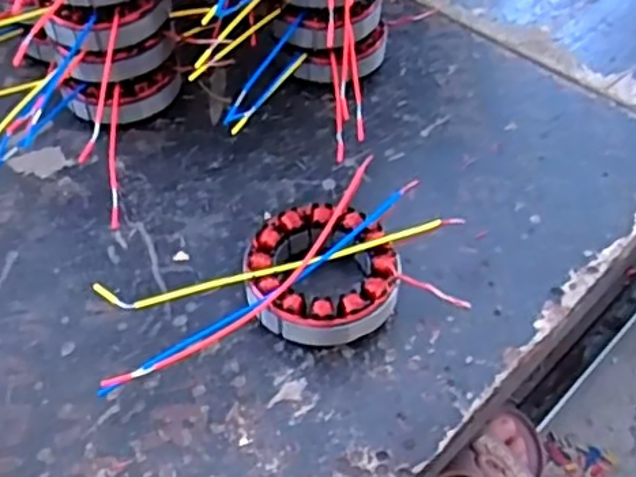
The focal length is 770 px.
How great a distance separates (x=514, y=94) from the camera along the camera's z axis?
0.58 metres

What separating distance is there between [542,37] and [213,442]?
42.6 cm

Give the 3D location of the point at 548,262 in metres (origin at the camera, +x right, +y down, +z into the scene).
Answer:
(0.139, 0.014, 0.473)

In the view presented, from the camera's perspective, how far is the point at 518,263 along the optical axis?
471 millimetres

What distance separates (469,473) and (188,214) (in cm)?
38.9

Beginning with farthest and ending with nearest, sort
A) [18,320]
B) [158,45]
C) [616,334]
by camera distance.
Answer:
[616,334]
[158,45]
[18,320]

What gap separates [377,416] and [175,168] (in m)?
0.23

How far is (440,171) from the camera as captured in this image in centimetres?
52.7

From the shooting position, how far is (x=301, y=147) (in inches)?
21.16

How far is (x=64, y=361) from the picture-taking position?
1.368ft

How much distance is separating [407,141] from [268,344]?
0.635 feet

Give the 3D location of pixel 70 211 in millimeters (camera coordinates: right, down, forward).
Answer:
(-161, -17, 491)

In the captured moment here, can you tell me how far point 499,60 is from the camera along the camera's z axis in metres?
0.61

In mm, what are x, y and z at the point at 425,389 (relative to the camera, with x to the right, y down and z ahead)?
(57, 80, 414)

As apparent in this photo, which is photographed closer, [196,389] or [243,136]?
[196,389]

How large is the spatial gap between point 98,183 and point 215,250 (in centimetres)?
10.0

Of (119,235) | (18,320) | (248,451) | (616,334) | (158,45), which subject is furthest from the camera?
(616,334)

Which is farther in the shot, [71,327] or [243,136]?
[243,136]

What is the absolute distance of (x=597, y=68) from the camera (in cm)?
60.1

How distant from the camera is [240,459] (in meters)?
0.38

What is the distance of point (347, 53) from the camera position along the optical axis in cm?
51.6

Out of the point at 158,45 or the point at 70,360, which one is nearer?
the point at 70,360

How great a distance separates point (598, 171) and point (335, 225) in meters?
0.20
